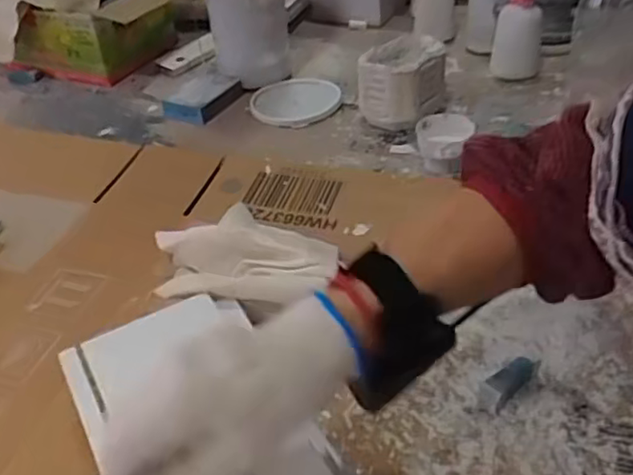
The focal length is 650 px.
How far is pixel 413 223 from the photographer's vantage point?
0.65 metres

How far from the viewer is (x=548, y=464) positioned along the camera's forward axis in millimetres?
443

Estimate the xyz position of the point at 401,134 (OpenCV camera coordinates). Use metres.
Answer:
(0.106, -0.129, 0.814)

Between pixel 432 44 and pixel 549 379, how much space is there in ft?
1.55

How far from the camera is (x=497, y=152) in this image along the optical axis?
36.0cm

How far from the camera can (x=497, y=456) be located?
17.72 inches

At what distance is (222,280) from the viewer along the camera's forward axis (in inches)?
20.20

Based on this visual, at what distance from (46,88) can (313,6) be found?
0.45 meters

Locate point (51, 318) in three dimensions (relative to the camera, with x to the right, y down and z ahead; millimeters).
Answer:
(-246, 75, 590)

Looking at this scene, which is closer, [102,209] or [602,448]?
[602,448]

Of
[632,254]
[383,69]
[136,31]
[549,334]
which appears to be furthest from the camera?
[136,31]

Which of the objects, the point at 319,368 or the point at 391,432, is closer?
the point at 319,368

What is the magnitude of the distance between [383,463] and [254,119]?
1.811 ft

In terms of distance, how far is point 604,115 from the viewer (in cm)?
33.9

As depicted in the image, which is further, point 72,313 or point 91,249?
point 91,249

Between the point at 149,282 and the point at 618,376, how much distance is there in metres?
0.42

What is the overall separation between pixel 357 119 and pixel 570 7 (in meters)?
0.37

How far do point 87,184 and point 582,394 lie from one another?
651 millimetres

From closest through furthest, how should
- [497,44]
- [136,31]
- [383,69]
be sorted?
[383,69]
[497,44]
[136,31]

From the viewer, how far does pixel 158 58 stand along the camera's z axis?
40.70 inches

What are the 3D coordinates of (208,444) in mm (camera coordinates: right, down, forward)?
(-51, 99, 304)

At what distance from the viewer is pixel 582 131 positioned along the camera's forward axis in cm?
33.5

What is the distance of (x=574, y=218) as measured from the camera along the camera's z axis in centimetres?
33.3
